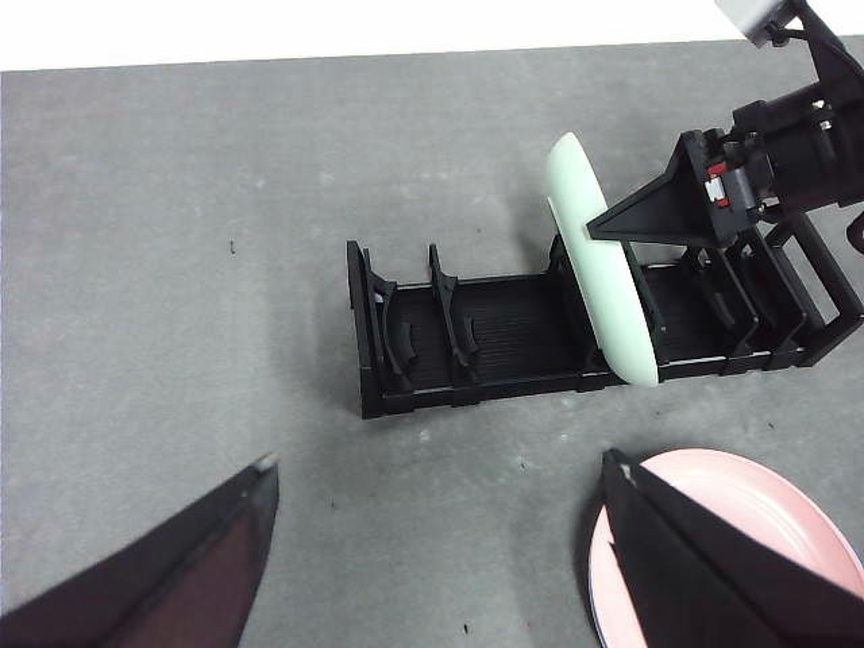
### Sideways move to line up with the pink plate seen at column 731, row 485, please.
22.0 centimeters to the right, approximately.

### If I wanted my jaws lined up with the black rack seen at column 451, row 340, how far would I slide sideways?
My estimate is 0.6 centimeters to the right.

### If we only count the gripper's forward direction, how far is the black rack from the fingertips?
32.8 centimeters from the fingertips.

### How far ahead of the fingertips, along the gripper's axis, is the pink plate?
The pink plate is 29.5 centimeters ahead.

### What's the vertical misalignment between the gripper heading and the pink plate, seen in the wrist cam?
21.0 centimeters down in the wrist view.

